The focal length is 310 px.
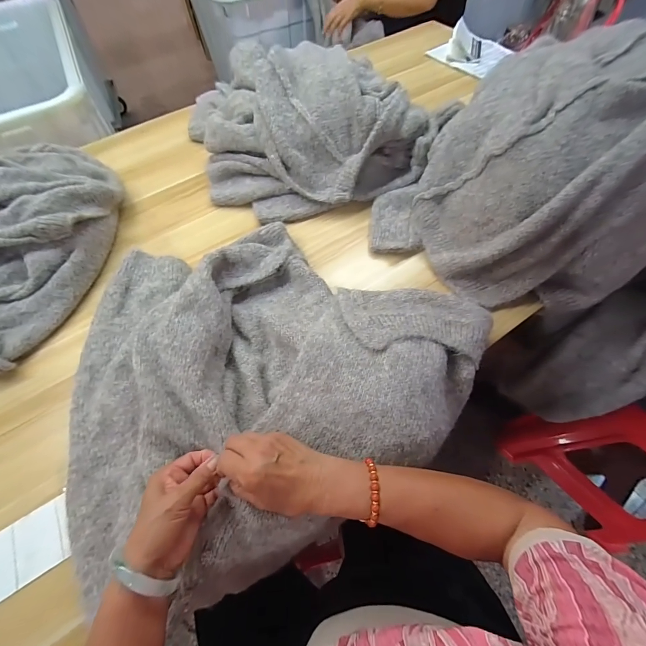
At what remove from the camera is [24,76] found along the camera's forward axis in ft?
3.744

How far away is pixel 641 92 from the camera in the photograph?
1.308ft

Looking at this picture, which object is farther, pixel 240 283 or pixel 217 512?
pixel 240 283

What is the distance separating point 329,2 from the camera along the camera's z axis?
1210 mm

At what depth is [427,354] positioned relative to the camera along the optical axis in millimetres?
405

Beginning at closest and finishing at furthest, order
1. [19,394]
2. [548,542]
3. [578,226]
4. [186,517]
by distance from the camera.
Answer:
[548,542]
[186,517]
[578,226]
[19,394]

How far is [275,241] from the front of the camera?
0.577 metres

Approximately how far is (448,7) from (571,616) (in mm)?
1711

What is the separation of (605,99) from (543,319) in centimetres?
39.8

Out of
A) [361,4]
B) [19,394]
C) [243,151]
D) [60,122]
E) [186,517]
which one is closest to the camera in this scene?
[186,517]

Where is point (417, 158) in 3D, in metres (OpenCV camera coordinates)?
(0.182, -0.314, 0.594)

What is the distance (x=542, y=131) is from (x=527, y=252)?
0.539ft

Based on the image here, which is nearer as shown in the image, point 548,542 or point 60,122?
point 548,542

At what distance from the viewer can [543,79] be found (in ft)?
1.496

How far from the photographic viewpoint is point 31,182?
54.9 cm

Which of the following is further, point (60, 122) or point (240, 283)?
point (60, 122)

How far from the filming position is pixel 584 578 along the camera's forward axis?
218mm

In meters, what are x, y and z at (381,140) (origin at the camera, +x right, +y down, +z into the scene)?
(0.107, -0.337, 0.574)

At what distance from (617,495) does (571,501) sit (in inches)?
10.41

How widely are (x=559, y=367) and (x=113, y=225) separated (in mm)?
976

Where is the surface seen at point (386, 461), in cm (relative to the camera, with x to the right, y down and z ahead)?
(7.7, 16.7, 37.3)

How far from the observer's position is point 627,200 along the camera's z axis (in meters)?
0.414

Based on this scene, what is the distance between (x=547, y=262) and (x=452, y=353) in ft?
0.711
